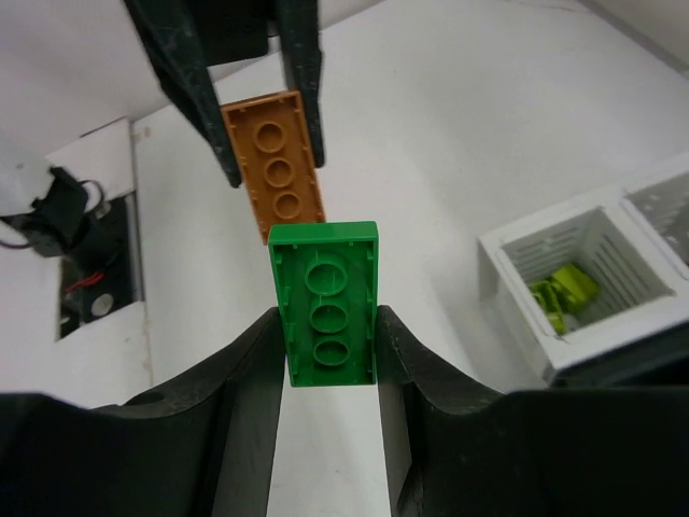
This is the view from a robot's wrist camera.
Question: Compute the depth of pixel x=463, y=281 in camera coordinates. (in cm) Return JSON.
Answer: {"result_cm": 44}

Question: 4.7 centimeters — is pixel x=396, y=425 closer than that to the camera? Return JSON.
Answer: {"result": false}

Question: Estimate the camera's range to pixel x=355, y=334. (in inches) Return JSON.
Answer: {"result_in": 6}

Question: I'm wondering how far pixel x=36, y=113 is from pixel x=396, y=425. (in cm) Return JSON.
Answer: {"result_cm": 84}

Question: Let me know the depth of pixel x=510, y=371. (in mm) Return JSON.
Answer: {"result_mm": 383}

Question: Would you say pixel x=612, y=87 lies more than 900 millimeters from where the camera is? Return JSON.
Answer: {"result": false}

